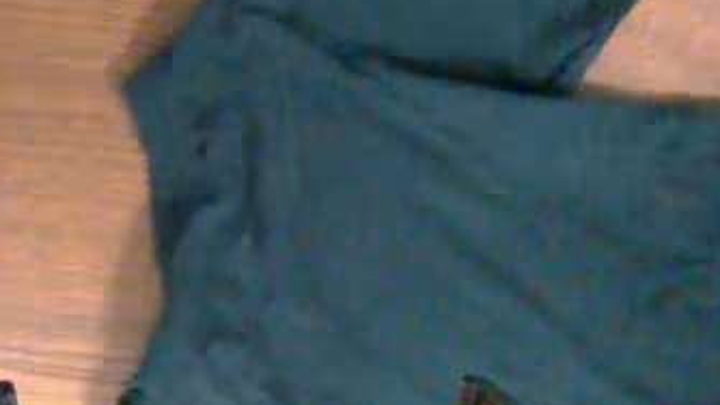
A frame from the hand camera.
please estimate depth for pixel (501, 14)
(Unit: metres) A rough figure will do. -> Close to 0.37 metres.
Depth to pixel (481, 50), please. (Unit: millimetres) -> 368 millimetres or so.
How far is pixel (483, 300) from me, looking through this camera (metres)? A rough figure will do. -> Roughly 0.39 metres from the viewpoint.
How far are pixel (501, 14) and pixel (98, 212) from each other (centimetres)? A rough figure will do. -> The distance is about 23 centimetres.
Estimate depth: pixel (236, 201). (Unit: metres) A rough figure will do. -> 0.34 metres or so.
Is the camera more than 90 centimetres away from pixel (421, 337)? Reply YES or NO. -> NO
